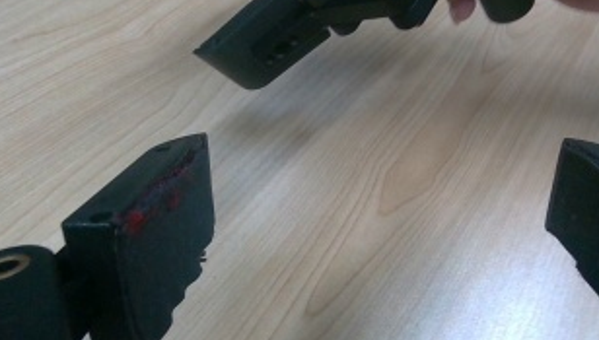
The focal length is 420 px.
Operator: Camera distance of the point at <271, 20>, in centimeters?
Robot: Its depth is about 12.7cm.
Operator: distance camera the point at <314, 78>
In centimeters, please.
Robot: Roughly 25.1cm.
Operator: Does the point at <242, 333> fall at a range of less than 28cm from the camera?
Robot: yes
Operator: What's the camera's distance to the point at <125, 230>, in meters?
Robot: Approximately 0.064m.
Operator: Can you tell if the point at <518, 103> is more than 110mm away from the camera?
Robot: yes
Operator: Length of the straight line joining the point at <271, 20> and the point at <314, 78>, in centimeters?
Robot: I'd say 12.5cm.
